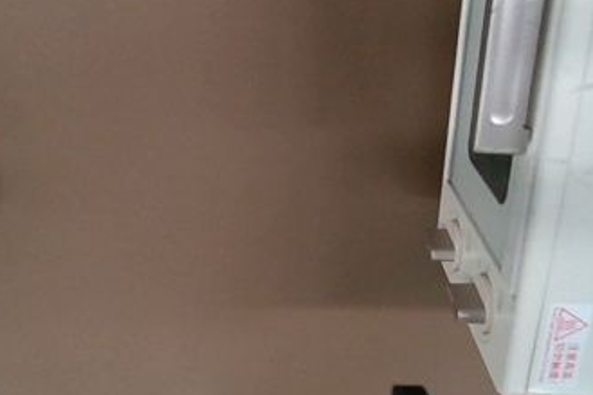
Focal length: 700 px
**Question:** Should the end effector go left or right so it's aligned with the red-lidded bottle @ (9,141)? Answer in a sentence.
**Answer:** This image doesn't seem to have a red-lidded bottle in it.

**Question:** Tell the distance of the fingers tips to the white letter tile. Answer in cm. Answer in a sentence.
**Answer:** This image doesn't seem to have a white letter tile in it.

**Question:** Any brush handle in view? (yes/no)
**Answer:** No

